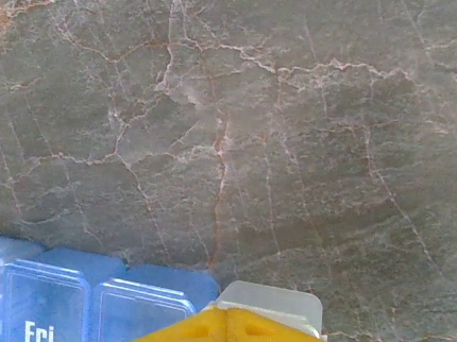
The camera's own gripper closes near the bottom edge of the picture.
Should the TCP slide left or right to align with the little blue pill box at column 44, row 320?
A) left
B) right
A) left
